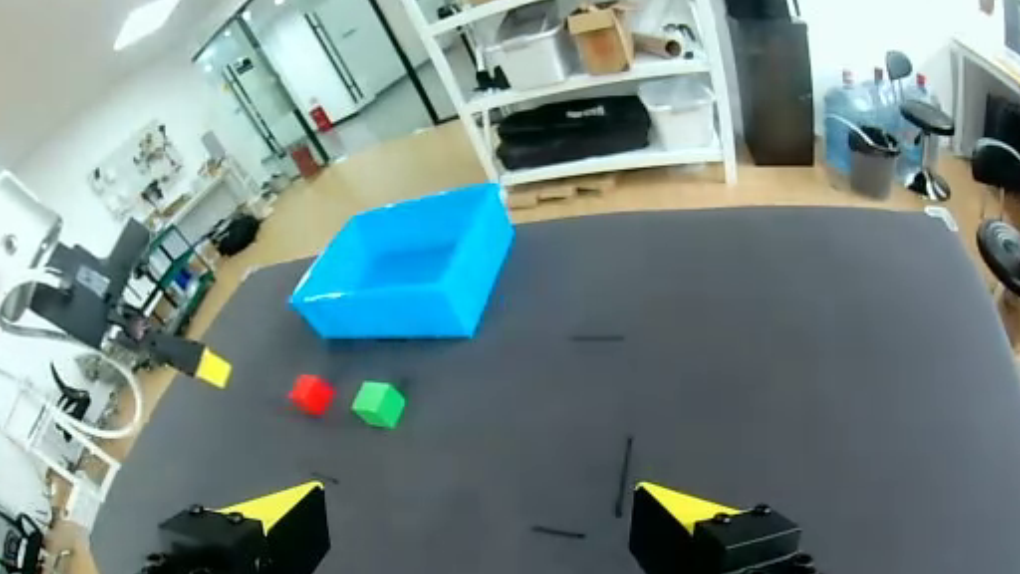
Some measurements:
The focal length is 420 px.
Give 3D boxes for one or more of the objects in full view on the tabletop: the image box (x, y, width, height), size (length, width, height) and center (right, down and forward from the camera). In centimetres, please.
1. green cube: [353, 381, 53, 48]; [3.6, 3.3, 2.7]; [-11.4, 10.6, 35.1] cm

